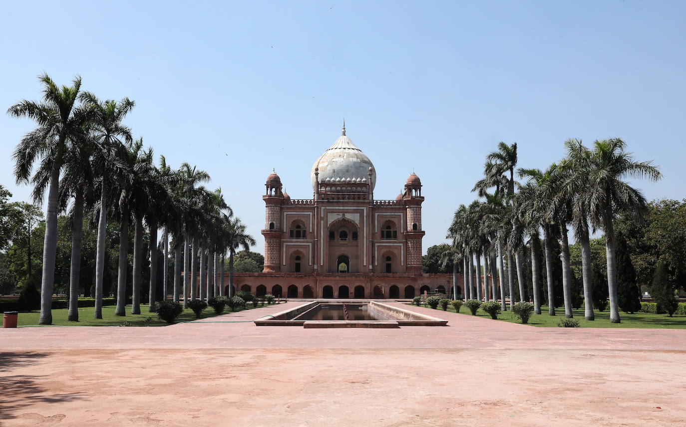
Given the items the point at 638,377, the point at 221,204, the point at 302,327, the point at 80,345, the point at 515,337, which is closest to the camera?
the point at 638,377

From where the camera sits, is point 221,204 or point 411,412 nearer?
point 411,412

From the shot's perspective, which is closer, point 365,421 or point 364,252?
point 365,421

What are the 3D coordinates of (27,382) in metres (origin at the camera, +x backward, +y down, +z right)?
(-8.16, 2.47, -4.61)

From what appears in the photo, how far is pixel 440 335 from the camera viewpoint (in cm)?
1597

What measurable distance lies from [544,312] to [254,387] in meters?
28.2

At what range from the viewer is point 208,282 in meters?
40.8

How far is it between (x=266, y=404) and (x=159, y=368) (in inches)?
140

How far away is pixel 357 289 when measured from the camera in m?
56.9

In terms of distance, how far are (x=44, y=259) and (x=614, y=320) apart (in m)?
21.8

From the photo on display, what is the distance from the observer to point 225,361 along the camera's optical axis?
10.5 m

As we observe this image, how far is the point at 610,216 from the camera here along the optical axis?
72.5 feet

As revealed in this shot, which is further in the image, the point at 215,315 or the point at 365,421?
the point at 215,315

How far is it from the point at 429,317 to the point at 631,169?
9.92 m

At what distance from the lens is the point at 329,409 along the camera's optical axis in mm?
6457

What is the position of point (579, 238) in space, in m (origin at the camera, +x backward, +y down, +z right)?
(-22.50, 1.02, 9.56)

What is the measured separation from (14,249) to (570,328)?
4381 centimetres

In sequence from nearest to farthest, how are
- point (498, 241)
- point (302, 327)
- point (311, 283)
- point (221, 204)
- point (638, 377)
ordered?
point (638, 377), point (302, 327), point (498, 241), point (221, 204), point (311, 283)

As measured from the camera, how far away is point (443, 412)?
6.30 m

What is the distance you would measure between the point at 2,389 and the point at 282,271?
172 feet

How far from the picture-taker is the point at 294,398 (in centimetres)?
703

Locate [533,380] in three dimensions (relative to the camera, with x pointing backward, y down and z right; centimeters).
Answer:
(-836, 251, 286)

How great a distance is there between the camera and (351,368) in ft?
31.3
